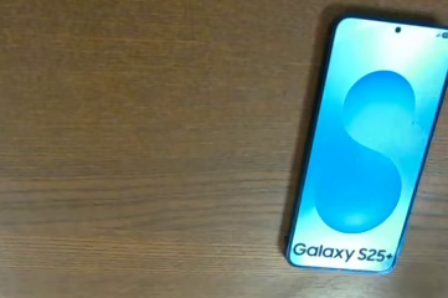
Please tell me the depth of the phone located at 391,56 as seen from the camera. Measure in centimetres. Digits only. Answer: 23.2
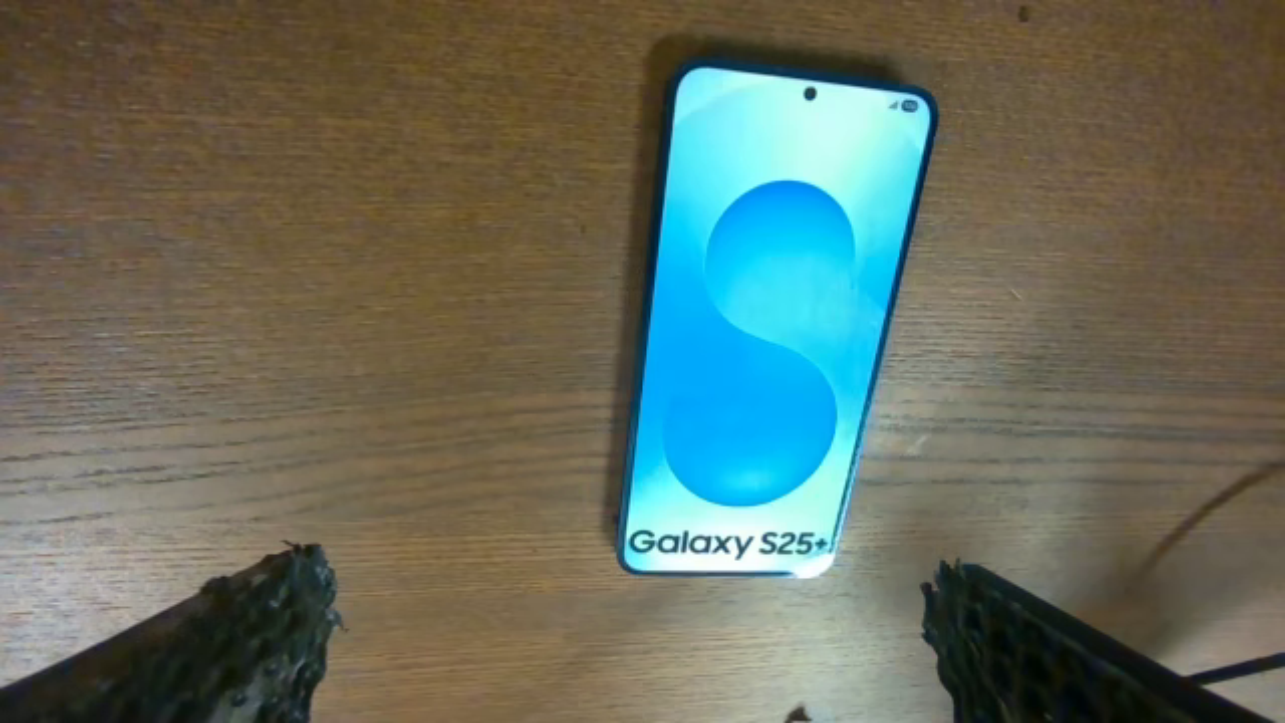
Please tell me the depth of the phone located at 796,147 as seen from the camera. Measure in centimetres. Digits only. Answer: 17.7
